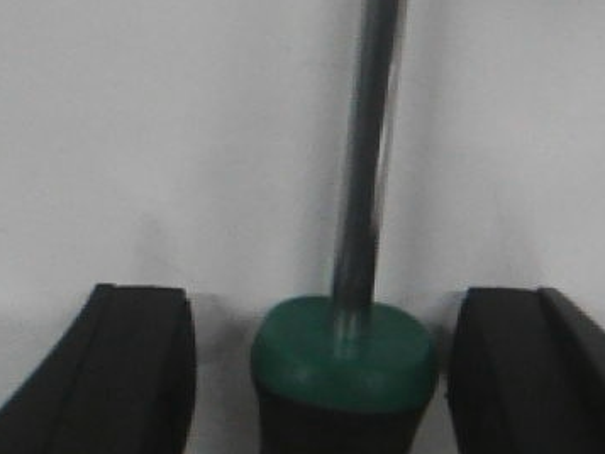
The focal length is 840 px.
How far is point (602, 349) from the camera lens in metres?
0.097

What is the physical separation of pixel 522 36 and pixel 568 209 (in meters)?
0.025

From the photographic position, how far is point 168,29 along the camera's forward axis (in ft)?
0.360

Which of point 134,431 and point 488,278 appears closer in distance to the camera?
point 134,431

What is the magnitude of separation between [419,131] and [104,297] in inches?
1.82

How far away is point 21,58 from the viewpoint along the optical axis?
4.44 inches

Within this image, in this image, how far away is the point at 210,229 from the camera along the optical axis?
0.388 ft

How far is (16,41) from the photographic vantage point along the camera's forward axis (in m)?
0.112

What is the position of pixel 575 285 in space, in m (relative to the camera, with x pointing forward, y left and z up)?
(0.117, -0.038, -0.008)

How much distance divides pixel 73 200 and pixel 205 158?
2.0cm

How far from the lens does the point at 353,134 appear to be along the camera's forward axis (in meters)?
0.107

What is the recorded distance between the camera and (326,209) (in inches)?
4.56

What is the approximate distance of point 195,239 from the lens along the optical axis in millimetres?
119

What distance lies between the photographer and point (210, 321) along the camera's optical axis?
0.403 feet

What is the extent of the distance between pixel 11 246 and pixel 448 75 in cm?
6.6

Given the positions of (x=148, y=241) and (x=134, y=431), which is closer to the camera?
(x=134, y=431)

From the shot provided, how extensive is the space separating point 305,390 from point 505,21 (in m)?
0.053

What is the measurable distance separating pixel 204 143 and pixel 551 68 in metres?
0.047

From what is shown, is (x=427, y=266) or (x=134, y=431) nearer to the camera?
(x=134, y=431)

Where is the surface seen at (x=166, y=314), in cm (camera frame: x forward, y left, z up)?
(10.7, 1.7, -1.1)

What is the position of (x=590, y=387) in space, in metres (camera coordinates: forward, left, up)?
(0.095, -0.032, -0.018)
